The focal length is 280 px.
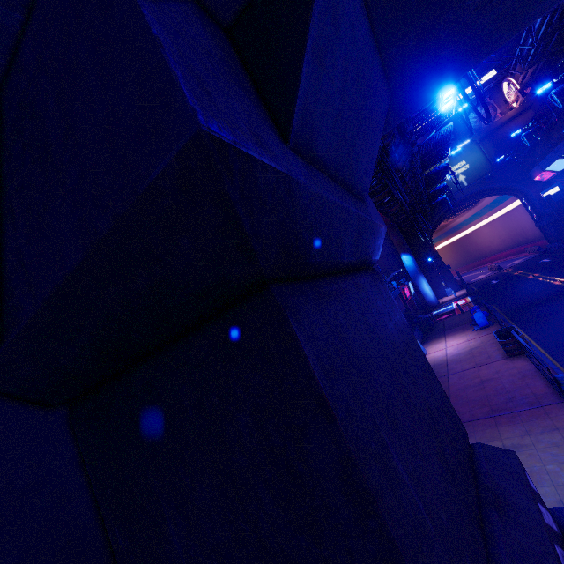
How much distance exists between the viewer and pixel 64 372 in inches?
64.7

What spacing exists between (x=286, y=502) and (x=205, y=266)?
1018 mm

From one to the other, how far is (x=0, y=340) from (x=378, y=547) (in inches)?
77.3

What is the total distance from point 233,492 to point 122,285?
105 centimetres

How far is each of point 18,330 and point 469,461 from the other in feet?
10.2

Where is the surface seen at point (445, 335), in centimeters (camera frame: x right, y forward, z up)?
(1290, 2225, -421)

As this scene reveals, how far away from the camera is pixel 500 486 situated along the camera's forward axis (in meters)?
2.23

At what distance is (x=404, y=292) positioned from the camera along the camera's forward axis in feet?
98.2

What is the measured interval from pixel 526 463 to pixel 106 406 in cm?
1005

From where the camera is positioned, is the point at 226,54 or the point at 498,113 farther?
the point at 498,113

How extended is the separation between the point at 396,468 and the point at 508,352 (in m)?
16.2

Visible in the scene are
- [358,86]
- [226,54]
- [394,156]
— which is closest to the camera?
[226,54]

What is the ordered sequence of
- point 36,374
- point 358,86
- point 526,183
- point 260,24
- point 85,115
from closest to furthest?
point 85,115 < point 260,24 < point 36,374 < point 358,86 < point 526,183

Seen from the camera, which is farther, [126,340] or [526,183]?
[526,183]

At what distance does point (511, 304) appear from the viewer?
893 inches

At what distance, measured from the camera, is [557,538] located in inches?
91.0

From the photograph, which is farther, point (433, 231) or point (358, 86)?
point (433, 231)

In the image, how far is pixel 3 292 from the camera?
1.39 meters

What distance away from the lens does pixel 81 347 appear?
1451 mm

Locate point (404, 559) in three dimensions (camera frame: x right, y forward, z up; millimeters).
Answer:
(416, 955, -939)

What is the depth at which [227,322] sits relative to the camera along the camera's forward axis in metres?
1.25

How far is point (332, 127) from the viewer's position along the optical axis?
1.67 m

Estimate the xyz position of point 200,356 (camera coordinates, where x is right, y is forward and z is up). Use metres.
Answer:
(-0.39, 1.34, -0.35)
